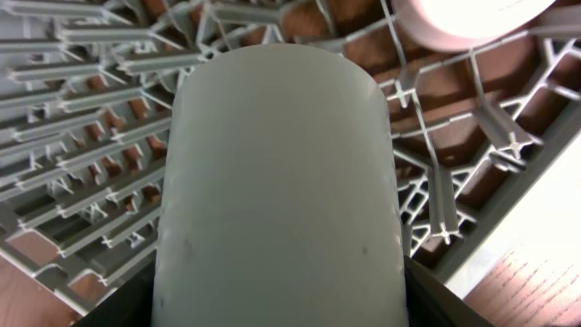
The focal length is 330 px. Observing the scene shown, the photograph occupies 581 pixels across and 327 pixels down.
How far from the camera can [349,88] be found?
0.082 m

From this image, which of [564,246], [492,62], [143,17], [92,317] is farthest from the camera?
[143,17]

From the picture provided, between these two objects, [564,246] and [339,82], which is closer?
[339,82]

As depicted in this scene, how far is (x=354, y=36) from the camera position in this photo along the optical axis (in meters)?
0.217

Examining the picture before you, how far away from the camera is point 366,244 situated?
0.233ft

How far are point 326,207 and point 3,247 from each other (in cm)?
42.9

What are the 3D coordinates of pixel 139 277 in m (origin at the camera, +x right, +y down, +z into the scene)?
(-0.038, 0.029, 0.080)

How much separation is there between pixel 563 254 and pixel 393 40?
7.76 inches

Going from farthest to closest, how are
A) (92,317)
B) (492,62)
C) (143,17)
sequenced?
1. (143,17)
2. (492,62)
3. (92,317)

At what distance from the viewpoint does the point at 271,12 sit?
9.12 inches

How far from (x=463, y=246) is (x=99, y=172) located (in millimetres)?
371

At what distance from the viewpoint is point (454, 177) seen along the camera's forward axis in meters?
0.229

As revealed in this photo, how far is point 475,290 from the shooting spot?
26.8 centimetres

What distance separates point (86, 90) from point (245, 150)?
0.337 metres

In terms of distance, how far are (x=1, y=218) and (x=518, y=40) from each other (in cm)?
52.1

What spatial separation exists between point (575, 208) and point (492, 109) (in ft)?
0.323

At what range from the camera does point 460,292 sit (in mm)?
240

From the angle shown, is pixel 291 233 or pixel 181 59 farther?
pixel 181 59

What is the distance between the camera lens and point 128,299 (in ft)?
0.235

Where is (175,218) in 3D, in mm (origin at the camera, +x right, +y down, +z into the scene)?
(-27, 13, 76)

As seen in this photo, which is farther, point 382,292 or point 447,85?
point 447,85

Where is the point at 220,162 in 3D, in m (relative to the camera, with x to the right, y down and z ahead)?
(-0.016, 0.000, 0.073)

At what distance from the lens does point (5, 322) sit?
0.667 metres
